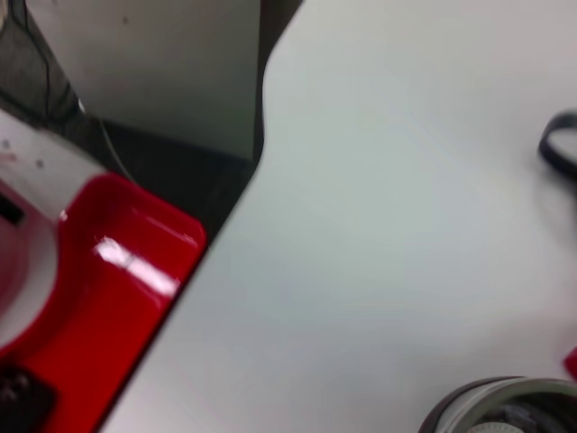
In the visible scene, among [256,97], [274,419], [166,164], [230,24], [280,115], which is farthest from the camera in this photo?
[166,164]

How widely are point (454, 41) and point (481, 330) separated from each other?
0.478 ft

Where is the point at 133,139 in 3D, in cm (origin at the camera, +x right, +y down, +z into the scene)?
(-29.7, -14.7, 101.9)

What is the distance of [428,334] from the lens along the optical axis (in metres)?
0.243

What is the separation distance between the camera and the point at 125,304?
2.335 ft

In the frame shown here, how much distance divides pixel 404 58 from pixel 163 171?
2.570ft

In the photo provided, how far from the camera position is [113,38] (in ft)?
2.428

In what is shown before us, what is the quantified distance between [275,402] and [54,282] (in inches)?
19.16

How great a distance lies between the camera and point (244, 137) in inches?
35.68

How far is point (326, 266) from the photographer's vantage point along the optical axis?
0.248 meters

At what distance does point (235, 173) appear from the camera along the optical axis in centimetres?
100.9

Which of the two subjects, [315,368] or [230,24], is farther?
[230,24]

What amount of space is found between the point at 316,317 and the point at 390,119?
10.4cm

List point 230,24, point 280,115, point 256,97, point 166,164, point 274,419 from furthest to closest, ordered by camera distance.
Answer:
point 166,164
point 256,97
point 230,24
point 280,115
point 274,419

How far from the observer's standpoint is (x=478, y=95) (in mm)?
276

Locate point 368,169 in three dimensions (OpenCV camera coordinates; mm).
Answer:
(36, -24, 262)

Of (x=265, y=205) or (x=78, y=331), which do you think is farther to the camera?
(x=78, y=331)

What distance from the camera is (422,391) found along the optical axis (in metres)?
0.236

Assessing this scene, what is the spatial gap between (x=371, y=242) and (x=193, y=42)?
20.91 inches

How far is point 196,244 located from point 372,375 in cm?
53.8

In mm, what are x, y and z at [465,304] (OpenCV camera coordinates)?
(78, 39, 247)

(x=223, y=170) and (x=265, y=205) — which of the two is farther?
(x=223, y=170)

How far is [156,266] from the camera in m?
0.731
